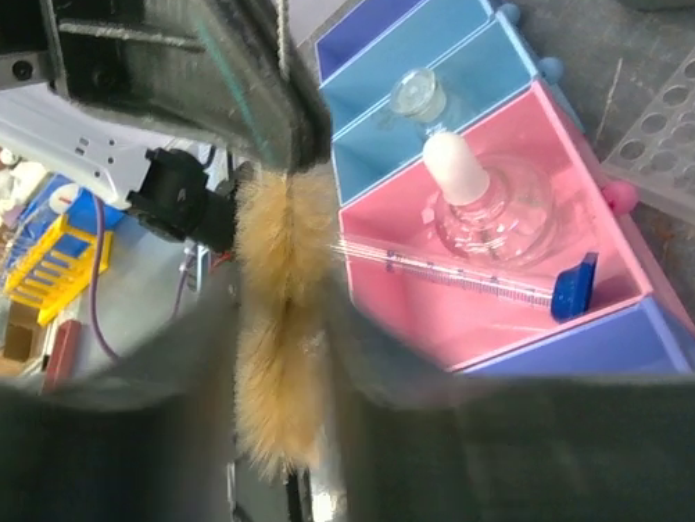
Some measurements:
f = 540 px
Would the blue cap at (573, 285) appear on the right or left if this photo were shown unmirrored?

right

Taking rightward in the camera view as positive, is the sideways position of the blue cap at (573, 285) minus that of the gripper positive or negative?

positive

